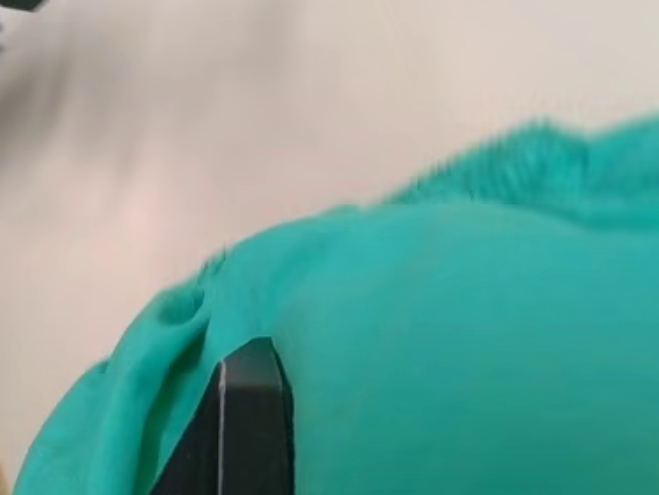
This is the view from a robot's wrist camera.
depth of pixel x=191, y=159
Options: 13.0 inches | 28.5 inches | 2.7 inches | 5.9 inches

13.0 inches

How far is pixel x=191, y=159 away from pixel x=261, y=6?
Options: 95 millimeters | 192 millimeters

95 millimeters

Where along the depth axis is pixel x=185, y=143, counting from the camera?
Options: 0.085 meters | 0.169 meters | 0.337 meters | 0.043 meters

0.337 meters

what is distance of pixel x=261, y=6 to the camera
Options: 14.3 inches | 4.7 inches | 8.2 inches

14.3 inches

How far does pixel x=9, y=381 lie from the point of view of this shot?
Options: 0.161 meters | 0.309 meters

0.309 meters

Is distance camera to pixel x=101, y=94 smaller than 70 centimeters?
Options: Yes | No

Yes

